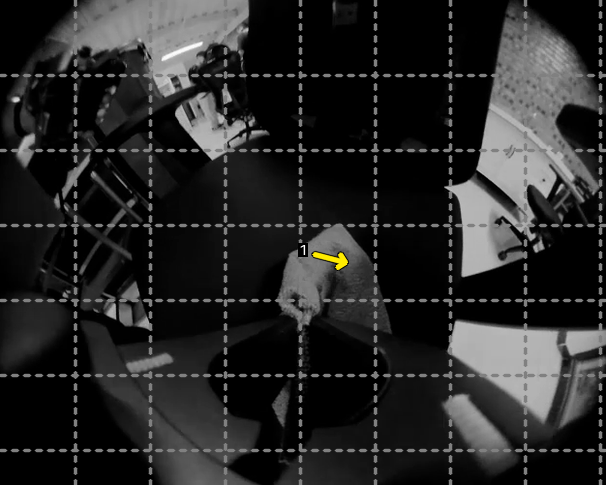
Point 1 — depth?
12.7 cm.
